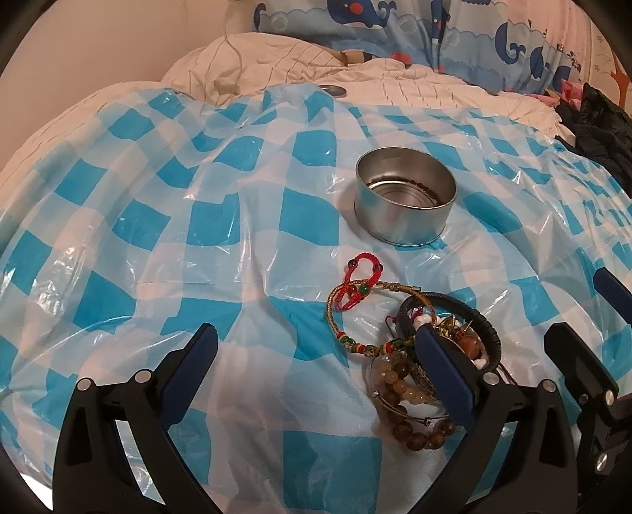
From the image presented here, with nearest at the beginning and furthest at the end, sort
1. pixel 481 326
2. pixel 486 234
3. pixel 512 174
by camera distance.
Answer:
pixel 481 326 < pixel 486 234 < pixel 512 174

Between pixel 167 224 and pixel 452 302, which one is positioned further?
pixel 167 224

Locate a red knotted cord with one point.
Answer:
(377,275)

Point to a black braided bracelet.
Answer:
[482, 324]

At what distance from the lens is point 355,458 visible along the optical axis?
90mm

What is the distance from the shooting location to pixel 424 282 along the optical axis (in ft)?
0.61

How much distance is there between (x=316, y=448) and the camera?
0.10 metres

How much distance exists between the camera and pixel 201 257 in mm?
208

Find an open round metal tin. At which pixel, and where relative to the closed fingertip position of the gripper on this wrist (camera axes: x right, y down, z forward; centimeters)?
[405, 198], offset (9.9, -9.9, 11.5)

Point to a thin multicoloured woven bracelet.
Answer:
[336, 316]

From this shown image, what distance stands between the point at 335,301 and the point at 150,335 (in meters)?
0.14

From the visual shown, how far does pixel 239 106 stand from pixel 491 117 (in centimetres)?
56.7

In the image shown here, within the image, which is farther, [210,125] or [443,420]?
[210,125]

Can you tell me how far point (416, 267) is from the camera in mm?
198

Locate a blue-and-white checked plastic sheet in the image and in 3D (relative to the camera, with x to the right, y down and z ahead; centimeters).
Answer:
(221,222), at (-9.0, -3.5, 22.4)

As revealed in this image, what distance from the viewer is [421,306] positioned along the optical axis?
0.16 m

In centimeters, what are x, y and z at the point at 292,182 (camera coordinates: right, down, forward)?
(-2.2, -7.6, 23.7)

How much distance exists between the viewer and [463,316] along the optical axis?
15.4 cm

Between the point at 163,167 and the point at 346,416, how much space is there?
34.8 centimetres

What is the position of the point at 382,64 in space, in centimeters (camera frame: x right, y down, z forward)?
(25.6, -72.1, 67.1)

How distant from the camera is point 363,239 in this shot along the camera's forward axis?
22.2 centimetres

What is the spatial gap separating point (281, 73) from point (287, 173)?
25.07 inches
